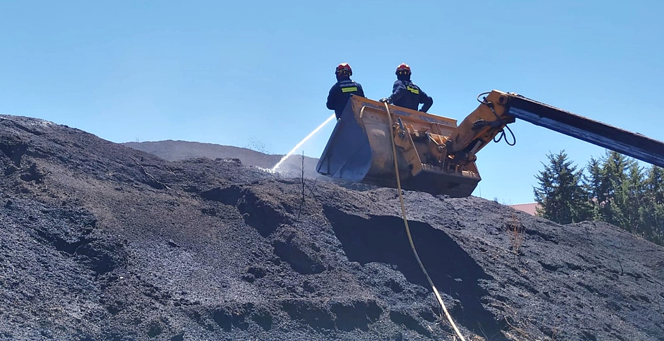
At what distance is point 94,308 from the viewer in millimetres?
5234

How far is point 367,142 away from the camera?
8.55 metres

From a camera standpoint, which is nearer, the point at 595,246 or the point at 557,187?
the point at 595,246

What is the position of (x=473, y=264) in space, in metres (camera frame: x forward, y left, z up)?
(8.22, -1.97, -1.31)

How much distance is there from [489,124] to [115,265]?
5061 mm

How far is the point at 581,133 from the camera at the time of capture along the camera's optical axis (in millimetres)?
6297

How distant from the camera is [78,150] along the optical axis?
28.5 feet

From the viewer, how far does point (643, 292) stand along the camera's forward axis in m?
8.98

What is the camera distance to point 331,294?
638cm

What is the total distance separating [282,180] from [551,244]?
471 cm

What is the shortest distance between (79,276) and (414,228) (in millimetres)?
4931

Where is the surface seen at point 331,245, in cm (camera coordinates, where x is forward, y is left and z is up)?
(761, 0, -97)

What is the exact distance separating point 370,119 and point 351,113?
12.2 inches

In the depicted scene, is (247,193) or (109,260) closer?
(109,260)

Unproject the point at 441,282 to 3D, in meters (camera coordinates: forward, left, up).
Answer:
(7.52, -1.40, -1.43)

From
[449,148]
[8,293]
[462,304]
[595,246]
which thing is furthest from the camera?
[595,246]

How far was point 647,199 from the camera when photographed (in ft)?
52.6

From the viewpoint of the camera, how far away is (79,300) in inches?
209

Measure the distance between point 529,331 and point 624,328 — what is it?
1.69m

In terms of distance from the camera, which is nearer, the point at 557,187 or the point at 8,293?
the point at 8,293

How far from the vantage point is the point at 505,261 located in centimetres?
876

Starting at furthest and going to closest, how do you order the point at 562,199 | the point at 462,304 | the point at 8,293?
the point at 562,199 → the point at 462,304 → the point at 8,293

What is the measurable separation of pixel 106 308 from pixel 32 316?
2.01 feet
